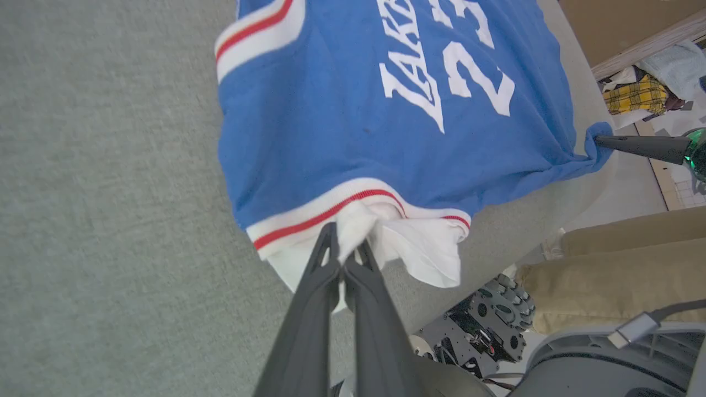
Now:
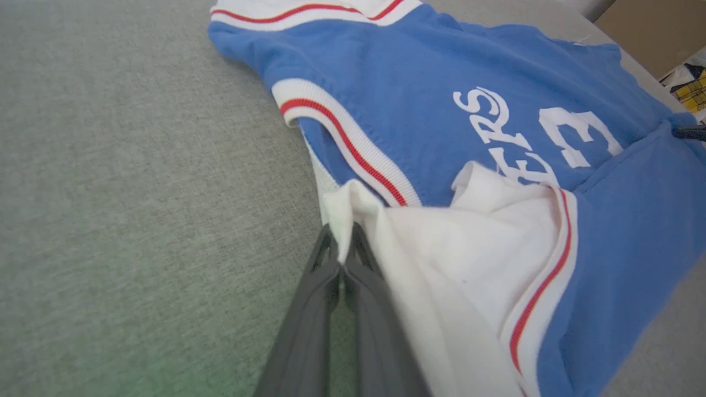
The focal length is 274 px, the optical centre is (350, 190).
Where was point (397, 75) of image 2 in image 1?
out of view
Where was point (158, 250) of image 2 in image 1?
out of view
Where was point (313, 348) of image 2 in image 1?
on the gripper
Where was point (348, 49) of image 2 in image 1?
out of view
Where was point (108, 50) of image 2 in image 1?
out of view
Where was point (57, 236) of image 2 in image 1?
out of view
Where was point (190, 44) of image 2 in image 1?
out of view
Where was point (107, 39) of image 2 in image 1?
out of view
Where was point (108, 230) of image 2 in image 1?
out of view
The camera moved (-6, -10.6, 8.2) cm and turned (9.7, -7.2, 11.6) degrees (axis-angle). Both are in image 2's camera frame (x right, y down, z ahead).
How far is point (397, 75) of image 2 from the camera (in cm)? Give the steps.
In image 1: out of view, so can't triangulate
Depth ≈ 17.0 cm
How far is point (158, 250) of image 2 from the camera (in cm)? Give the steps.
In image 1: out of view, so can't triangulate
Depth ≈ 9.6 cm
